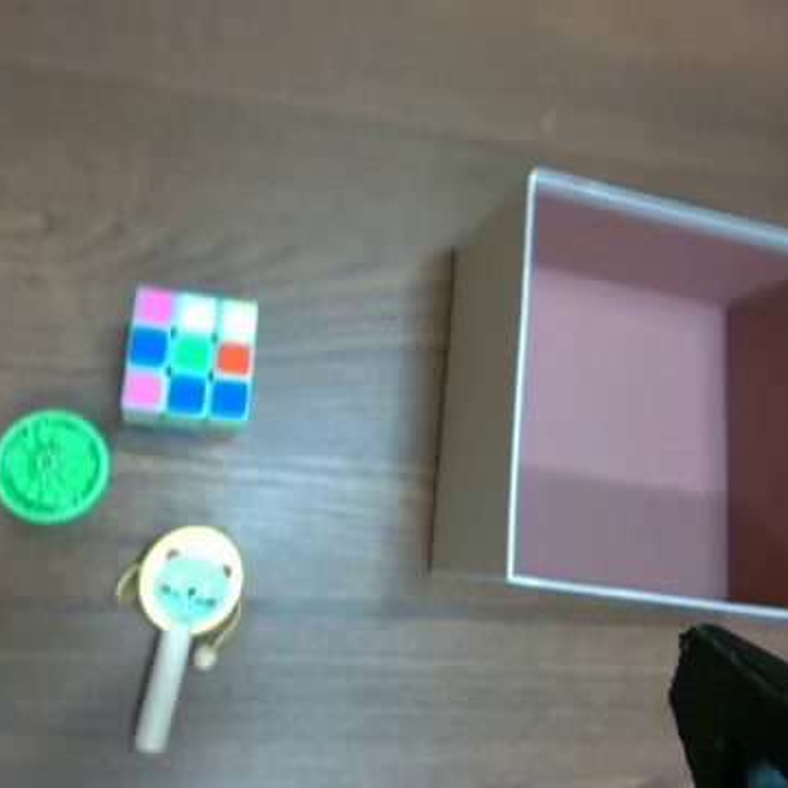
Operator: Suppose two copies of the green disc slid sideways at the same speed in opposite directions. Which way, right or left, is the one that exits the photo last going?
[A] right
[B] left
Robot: A
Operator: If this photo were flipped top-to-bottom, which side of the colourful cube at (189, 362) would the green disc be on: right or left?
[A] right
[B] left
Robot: B
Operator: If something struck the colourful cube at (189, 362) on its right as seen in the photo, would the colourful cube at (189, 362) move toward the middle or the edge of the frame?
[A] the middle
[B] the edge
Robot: B
